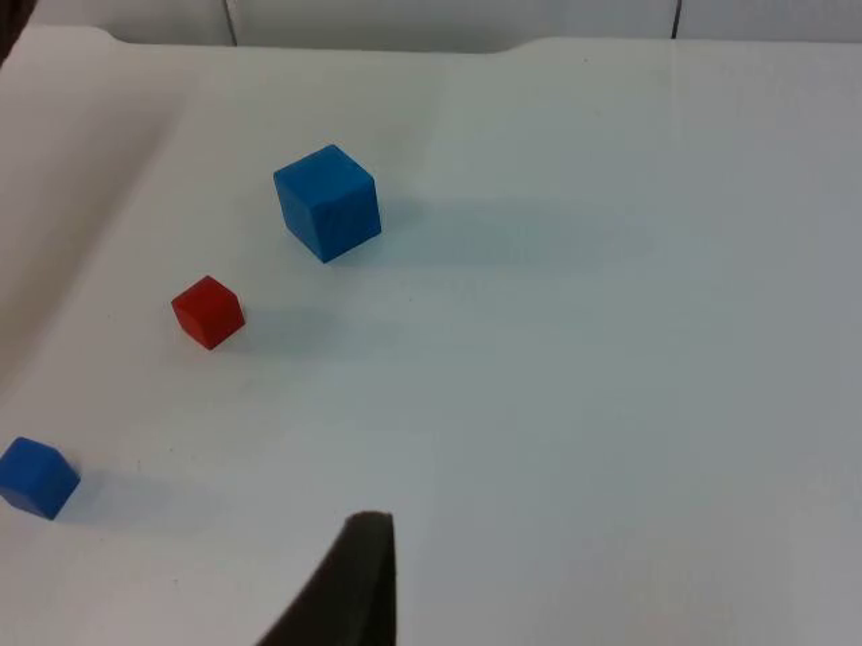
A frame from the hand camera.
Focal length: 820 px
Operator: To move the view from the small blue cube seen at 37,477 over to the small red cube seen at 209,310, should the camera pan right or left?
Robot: right
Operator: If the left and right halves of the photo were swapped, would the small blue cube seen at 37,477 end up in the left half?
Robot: no
